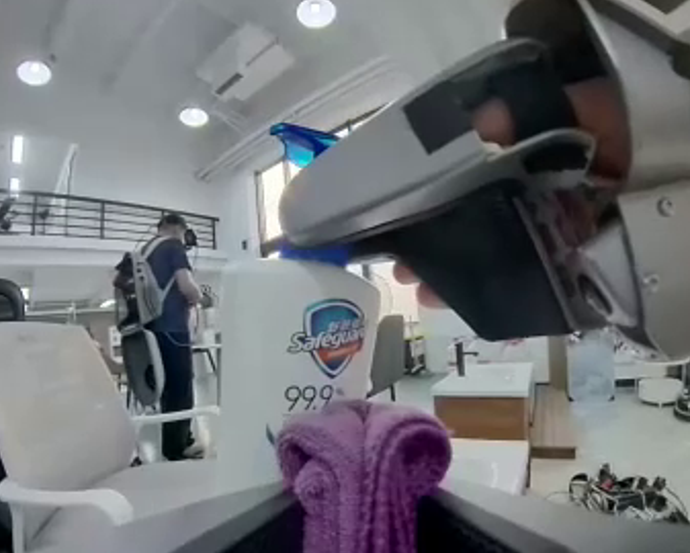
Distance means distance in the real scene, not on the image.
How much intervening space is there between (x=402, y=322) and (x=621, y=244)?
1.713m

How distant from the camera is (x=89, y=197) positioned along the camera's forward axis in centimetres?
456.4

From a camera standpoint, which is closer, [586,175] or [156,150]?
[586,175]

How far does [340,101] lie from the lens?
16.237 feet

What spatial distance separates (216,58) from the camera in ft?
14.480

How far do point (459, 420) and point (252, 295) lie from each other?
4.425ft

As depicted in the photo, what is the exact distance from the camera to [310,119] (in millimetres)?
5271

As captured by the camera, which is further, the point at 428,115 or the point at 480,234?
the point at 480,234

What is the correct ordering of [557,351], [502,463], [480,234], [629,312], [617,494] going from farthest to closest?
[557,351], [617,494], [502,463], [480,234], [629,312]

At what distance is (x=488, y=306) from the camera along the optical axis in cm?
12.5

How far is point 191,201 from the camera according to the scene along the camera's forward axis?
6.035m

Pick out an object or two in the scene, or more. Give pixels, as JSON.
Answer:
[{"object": "folded purple cloth", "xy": [363, 525]}]

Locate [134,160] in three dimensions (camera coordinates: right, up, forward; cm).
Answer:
(-385.0, 224.8, 510.0)

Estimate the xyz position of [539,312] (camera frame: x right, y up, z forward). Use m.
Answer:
(0.081, -0.013, 0.115)

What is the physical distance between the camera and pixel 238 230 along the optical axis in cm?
618.4

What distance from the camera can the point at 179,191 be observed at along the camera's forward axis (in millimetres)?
5833

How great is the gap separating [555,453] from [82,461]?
2.516m

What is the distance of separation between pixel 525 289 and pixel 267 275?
0.335 ft
